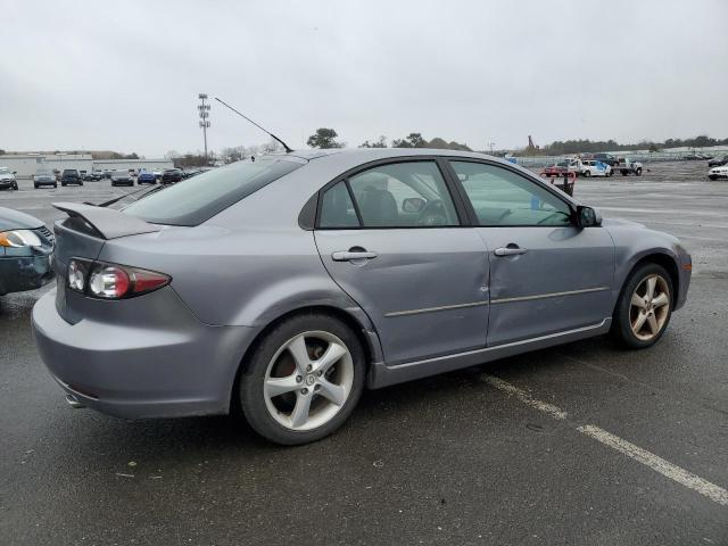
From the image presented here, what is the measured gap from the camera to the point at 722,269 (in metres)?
7.92

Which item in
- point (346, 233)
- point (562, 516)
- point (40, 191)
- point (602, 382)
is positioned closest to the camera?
point (562, 516)

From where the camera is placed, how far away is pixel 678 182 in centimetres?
3712

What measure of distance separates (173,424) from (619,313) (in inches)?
122

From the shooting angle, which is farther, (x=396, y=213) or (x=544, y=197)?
(x=544, y=197)

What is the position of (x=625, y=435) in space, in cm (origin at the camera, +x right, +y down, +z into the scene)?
(137, 85, 319)

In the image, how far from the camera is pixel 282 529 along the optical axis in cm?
238

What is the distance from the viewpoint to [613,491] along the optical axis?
2650 millimetres

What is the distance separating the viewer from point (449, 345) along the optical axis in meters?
3.45

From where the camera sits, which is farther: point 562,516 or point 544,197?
point 544,197

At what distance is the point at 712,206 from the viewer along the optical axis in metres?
18.6

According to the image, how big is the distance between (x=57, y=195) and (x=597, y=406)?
35.1 meters

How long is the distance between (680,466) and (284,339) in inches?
77.1

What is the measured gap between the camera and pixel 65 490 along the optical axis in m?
2.65

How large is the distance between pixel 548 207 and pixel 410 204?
1124mm

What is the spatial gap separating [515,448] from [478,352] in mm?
688

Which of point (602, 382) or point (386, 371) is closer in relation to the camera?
point (386, 371)

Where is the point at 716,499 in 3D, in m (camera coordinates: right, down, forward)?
(1.49, 0.96, 2.57)

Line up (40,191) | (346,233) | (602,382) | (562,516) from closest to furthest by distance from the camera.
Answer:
(562,516) < (346,233) < (602,382) < (40,191)

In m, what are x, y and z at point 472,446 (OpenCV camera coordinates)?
(0.55, 0.87, 3.06)

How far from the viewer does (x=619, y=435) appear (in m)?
3.19

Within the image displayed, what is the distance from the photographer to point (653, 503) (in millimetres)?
2559

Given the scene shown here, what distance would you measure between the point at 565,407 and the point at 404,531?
1582mm
